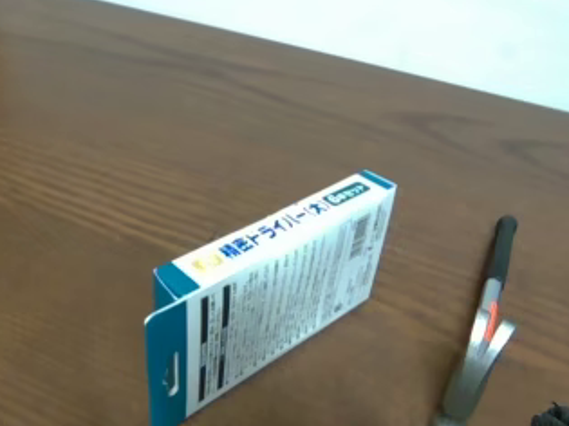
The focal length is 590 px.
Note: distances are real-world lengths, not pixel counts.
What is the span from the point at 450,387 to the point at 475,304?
0.08 meters

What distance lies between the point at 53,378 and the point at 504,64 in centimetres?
49.5

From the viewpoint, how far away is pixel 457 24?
1.872ft

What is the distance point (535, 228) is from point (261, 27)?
354 mm

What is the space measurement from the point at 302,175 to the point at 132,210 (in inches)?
5.06

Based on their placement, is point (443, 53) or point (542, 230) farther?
point (443, 53)

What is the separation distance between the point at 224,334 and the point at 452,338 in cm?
14.4

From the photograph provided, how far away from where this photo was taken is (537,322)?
0.35 metres

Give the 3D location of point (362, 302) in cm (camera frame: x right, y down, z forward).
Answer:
(4.4, 5.2, 34.1)

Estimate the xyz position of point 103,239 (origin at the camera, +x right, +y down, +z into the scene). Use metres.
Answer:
(-0.110, 0.016, 0.350)

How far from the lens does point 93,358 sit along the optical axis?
28.1cm

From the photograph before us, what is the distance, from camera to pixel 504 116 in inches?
22.12

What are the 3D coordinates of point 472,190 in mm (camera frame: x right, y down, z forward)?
(140, -16, 452)

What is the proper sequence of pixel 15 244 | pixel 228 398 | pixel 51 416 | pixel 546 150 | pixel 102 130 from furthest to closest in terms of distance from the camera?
pixel 546 150, pixel 102 130, pixel 15 244, pixel 228 398, pixel 51 416

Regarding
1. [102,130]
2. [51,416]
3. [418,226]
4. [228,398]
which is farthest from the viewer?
[102,130]

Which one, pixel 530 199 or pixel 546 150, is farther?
pixel 546 150

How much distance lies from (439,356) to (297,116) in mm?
258

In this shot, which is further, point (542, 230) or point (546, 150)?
point (546, 150)

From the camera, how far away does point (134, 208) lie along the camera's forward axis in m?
0.38

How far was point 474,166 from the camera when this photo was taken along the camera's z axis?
48.2 centimetres

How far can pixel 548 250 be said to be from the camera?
0.41 m

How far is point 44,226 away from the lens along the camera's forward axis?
0.35 metres

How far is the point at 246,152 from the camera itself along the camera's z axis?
1.473 ft
